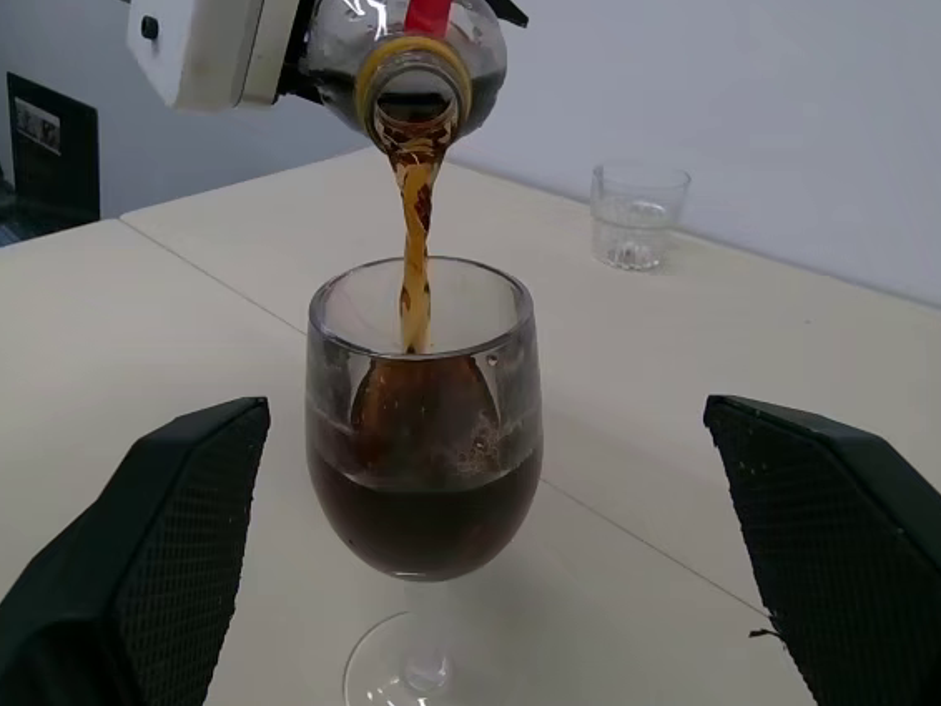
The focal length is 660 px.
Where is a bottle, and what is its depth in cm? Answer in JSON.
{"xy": [406, 44], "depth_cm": 15.1}
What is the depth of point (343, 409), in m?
0.162
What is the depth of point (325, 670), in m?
0.262
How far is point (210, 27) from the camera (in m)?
0.138
